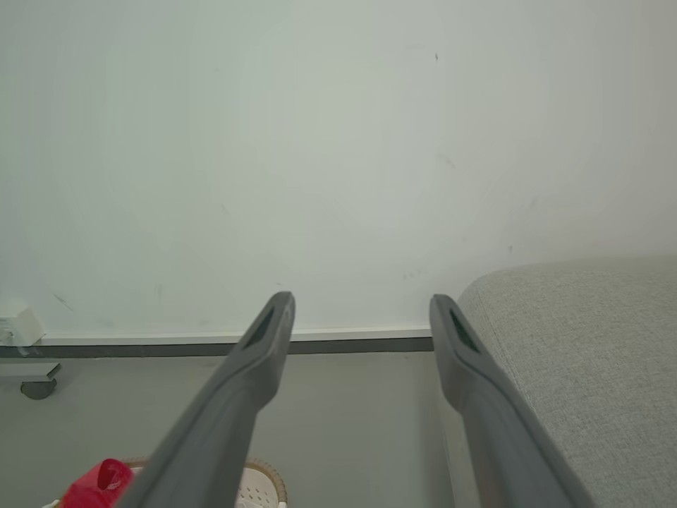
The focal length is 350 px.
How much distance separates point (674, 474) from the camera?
16.7 centimetres

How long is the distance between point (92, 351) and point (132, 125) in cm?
60.0

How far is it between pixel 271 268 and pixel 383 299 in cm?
24.9

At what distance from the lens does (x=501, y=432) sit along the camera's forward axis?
6.0cm

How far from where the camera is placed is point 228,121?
62.9cm

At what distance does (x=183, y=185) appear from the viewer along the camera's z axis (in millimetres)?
690

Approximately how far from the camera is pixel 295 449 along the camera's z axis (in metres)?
0.60

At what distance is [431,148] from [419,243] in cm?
17.8

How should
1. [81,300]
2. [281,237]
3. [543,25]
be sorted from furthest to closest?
[81,300] → [281,237] → [543,25]

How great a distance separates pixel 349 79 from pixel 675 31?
1.659 ft

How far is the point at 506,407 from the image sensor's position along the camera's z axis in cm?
6.4

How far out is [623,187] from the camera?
0.58 meters

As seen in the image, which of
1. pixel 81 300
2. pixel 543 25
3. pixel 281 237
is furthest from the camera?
pixel 81 300

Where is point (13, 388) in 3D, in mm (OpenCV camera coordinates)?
(-802, 329, 838)

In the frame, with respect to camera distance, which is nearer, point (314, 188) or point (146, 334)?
point (314, 188)

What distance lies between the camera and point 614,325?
280mm

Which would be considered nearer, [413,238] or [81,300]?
[413,238]

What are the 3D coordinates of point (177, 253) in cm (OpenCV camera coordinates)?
(-34.2, 0.1, 75.4)

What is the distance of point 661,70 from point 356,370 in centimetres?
77.0

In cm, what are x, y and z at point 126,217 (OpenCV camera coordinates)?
(-43.3, -7.3, 73.3)

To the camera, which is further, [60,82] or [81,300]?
[81,300]

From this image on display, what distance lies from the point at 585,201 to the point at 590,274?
32.0cm

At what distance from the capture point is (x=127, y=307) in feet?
2.73
